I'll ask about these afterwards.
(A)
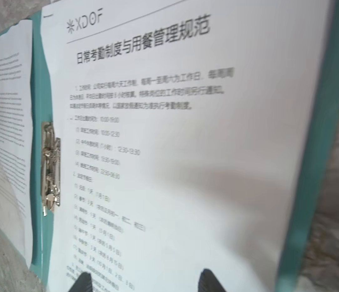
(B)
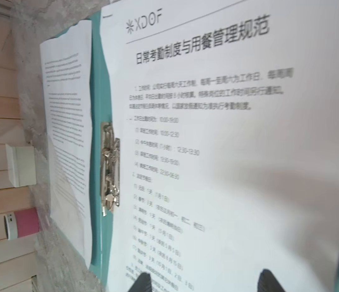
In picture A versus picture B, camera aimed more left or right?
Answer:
right
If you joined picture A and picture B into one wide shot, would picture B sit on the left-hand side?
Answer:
yes
